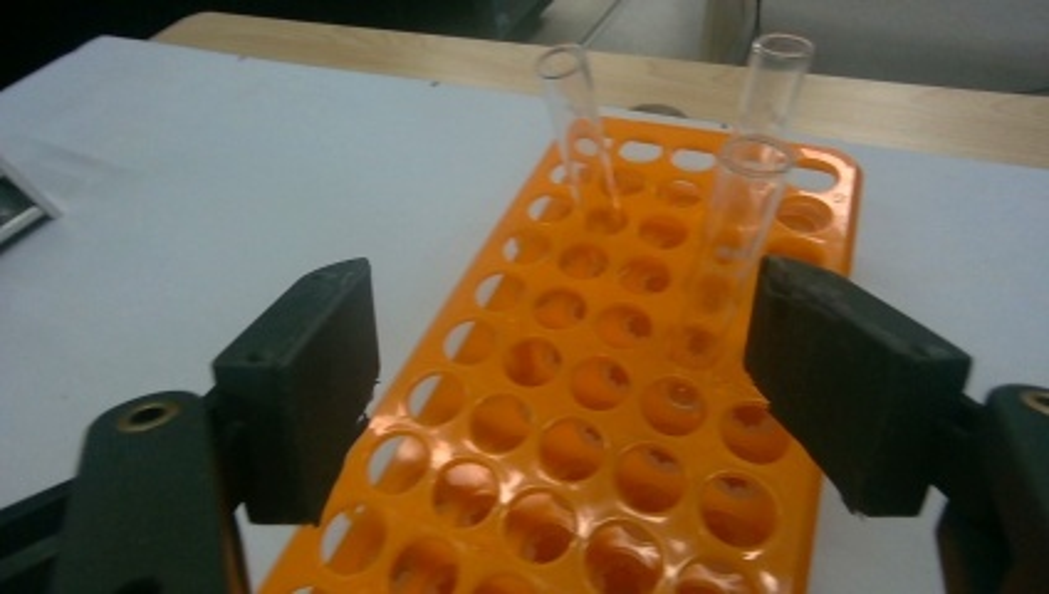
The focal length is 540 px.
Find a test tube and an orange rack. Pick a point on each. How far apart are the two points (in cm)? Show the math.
Test tube: pixel (562, 65), depth ≈ 15.1 cm
Orange rack: pixel (570, 466), depth ≈ 14.9 cm
Difference in the image plane ≈ 11.2 cm
Depth difference = 15.1 − 14.9 = 0.2 cm
Straight-line distance = √(difference in the image plane² + depth difference²) = √(11.2² + 0.2²) = 11.2 cm
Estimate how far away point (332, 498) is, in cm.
15.0
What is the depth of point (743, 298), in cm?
17.5
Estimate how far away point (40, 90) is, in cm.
46.7
